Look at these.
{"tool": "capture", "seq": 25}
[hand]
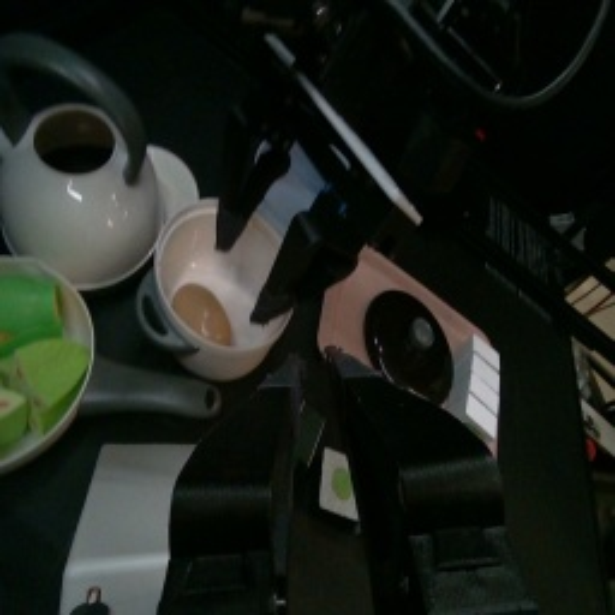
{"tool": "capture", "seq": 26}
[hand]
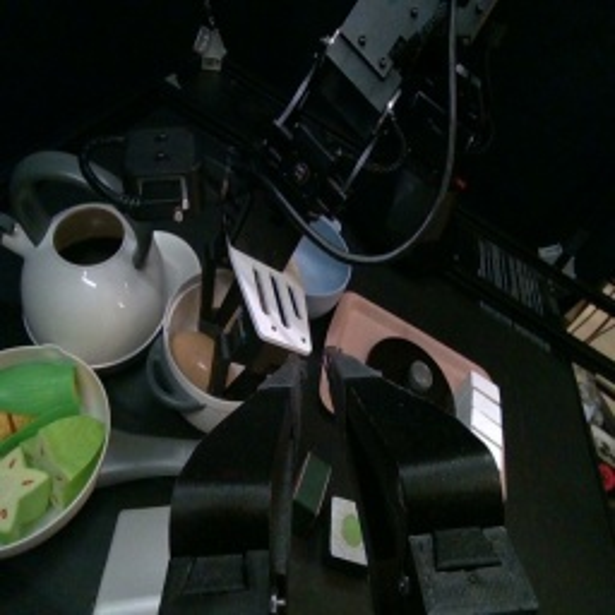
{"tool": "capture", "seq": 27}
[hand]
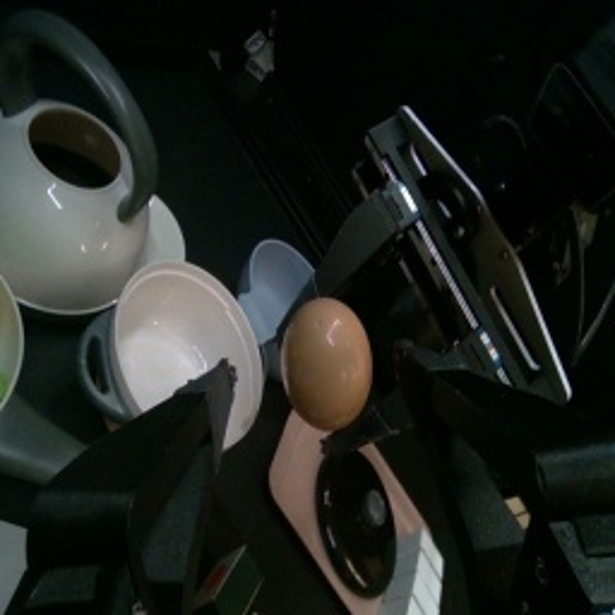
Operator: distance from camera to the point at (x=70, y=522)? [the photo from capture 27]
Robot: 6.9cm
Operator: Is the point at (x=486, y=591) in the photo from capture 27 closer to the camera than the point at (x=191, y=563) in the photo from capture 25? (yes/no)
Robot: No
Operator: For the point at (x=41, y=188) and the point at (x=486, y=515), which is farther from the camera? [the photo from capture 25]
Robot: The point at (x=41, y=188)
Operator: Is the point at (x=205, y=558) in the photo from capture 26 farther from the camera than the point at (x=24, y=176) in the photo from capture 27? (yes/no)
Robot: No
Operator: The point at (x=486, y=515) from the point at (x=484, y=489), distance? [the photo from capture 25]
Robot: 0.4cm
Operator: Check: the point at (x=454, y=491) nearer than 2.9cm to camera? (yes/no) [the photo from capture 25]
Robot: No
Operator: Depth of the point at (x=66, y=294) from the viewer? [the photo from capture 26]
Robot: 28.8cm
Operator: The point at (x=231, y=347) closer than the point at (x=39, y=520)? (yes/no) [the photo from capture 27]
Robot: No
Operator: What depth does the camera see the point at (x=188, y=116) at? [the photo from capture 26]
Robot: 59.0cm
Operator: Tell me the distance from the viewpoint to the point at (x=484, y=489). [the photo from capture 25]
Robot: 7.1cm
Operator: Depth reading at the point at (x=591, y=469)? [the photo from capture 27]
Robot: 7.2cm
